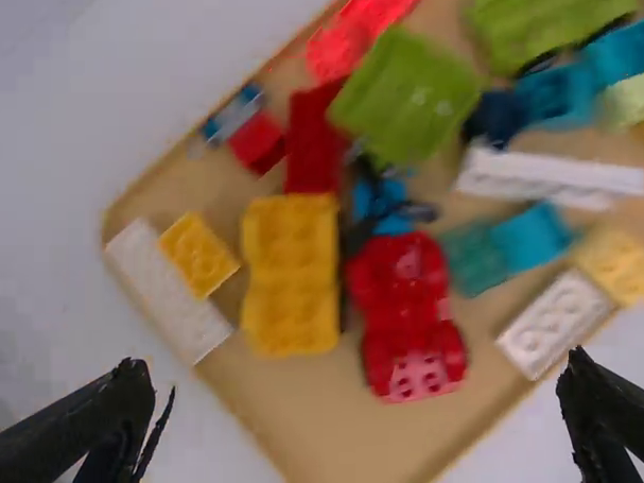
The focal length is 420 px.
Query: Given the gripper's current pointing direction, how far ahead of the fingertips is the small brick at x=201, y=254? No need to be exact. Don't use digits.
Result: One hundred fifty-nine millimetres.
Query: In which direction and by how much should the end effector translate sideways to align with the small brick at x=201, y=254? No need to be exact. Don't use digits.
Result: Left: ninety-four millimetres.
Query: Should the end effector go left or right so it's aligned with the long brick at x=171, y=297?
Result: Left.
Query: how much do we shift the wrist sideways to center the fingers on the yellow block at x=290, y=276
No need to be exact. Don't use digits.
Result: Left: thirty-five millimetres.
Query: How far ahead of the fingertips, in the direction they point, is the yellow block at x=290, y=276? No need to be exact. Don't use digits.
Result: One hundred thirty-eight millimetres.
